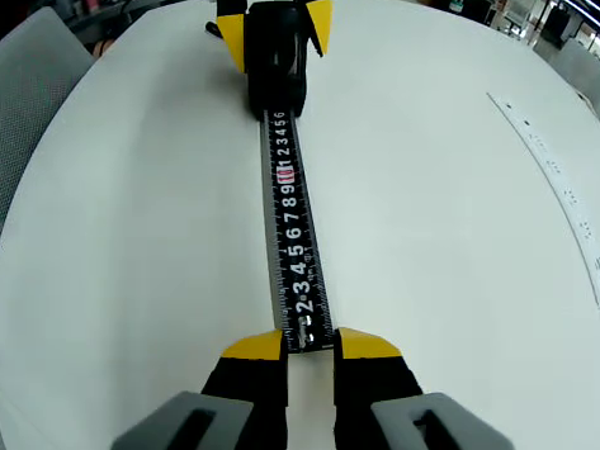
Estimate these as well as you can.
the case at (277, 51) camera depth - 6.1 inches.
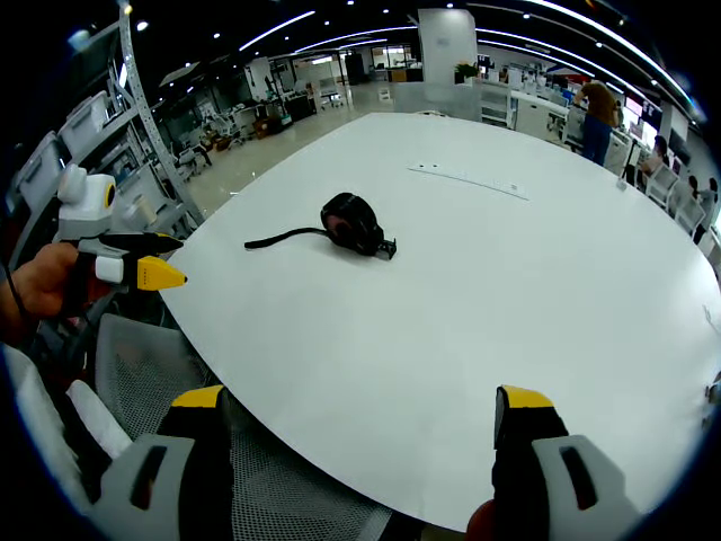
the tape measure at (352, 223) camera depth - 12.8 inches.
